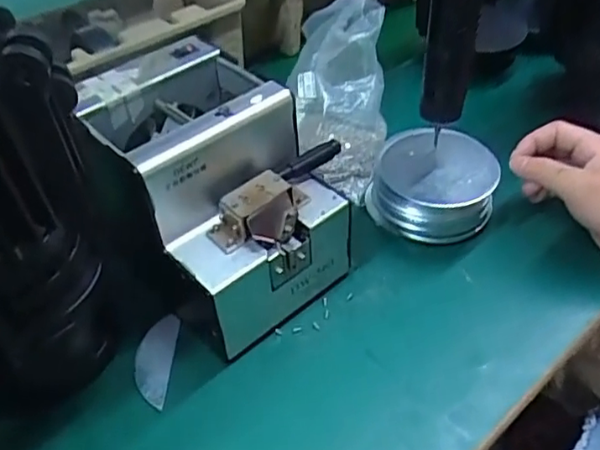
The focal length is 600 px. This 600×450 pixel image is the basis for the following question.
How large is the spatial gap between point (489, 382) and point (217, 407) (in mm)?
190

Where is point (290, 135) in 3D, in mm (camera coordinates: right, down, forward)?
(-7, -64, 428)

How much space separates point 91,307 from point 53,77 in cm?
19.7

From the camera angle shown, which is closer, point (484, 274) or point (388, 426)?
point (388, 426)

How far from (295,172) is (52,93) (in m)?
0.191

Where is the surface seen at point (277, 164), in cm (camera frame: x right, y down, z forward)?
(-1.6, -4.4, 43.4)

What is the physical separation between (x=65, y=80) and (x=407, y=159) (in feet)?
0.922

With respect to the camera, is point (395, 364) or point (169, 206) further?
point (395, 364)

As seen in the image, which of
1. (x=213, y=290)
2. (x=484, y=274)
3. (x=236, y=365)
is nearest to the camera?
(x=213, y=290)

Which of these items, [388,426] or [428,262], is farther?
[428,262]

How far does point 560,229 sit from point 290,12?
0.376 meters

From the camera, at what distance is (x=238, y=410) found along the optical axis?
41.1 cm

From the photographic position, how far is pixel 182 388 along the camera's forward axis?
1.374 feet

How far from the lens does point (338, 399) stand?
1.373 ft

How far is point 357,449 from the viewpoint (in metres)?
0.391

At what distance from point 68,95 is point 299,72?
33.3 cm

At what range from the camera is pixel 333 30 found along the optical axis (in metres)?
0.582

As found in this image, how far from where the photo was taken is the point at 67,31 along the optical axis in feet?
1.875

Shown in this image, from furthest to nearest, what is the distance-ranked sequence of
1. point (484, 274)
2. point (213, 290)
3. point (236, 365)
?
point (484, 274) → point (236, 365) → point (213, 290)

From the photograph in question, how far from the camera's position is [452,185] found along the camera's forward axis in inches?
18.53

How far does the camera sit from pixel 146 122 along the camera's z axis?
1.482 feet

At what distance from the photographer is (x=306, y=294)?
454 mm

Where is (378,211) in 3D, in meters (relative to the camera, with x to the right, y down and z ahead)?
(0.067, -0.011, 0.513)
